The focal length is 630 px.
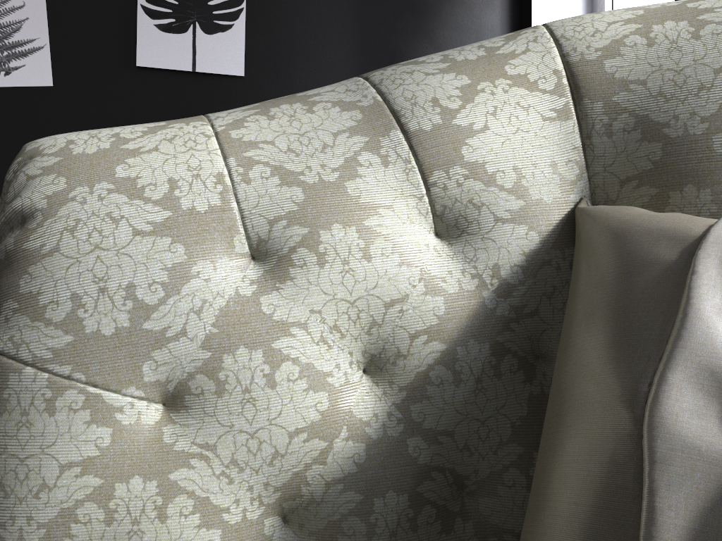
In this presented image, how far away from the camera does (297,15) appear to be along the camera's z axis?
253 centimetres

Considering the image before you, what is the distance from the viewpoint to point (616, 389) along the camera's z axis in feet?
1.56

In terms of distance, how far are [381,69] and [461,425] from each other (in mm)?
488

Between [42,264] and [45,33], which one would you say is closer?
[42,264]

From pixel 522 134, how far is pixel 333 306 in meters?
0.30

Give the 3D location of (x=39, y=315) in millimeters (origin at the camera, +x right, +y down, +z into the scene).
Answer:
(-318, 32, 617)

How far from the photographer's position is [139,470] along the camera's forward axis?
61 cm

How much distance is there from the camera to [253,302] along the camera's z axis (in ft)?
2.17

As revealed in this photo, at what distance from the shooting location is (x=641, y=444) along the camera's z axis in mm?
438

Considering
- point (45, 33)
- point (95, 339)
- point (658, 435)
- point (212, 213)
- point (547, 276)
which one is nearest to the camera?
point (658, 435)

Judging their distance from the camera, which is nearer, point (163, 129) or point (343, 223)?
point (343, 223)

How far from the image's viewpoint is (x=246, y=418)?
633 millimetres

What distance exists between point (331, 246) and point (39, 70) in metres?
2.10

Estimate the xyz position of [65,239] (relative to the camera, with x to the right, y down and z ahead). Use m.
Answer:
(-0.30, -0.04, 0.64)

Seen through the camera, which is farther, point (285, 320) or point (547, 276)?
point (547, 276)

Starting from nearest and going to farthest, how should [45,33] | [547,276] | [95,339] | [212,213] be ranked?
[95,339] → [212,213] → [547,276] → [45,33]

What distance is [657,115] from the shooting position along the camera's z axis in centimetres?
71

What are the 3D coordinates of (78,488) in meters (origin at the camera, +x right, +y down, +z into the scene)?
(-0.27, 0.20, 0.60)

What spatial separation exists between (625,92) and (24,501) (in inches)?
30.4

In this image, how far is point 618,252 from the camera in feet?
1.94

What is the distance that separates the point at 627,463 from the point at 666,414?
4 centimetres

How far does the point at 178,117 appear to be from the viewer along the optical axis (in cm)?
242

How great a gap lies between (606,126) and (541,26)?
0.21 meters
